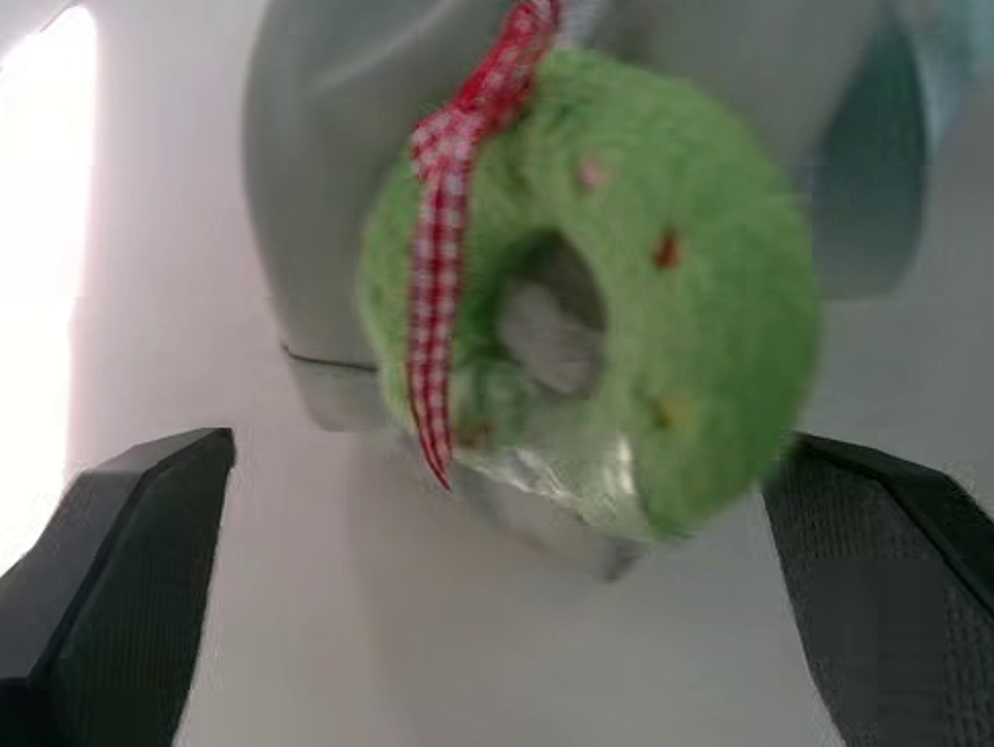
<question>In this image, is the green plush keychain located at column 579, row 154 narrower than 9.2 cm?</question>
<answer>Yes</answer>
